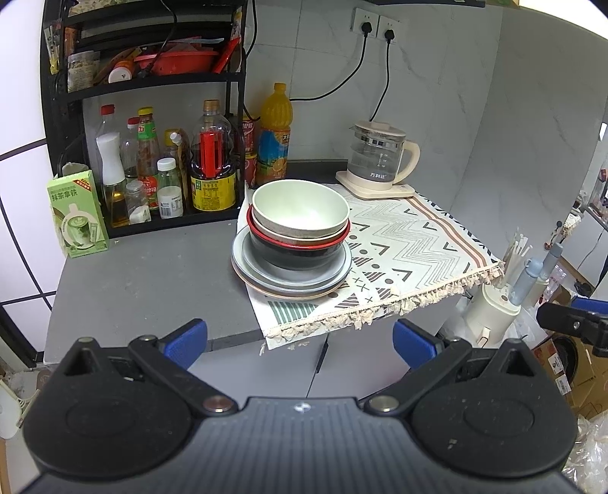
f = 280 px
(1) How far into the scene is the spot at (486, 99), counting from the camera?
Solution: 37.1 inches
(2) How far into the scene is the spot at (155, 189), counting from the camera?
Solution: 21.0 inches
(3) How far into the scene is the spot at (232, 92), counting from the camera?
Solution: 23.9 inches
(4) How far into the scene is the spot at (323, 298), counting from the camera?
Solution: 17.5 inches
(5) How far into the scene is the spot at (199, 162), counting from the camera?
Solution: 20.6 inches
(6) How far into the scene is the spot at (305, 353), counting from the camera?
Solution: 20.4 inches
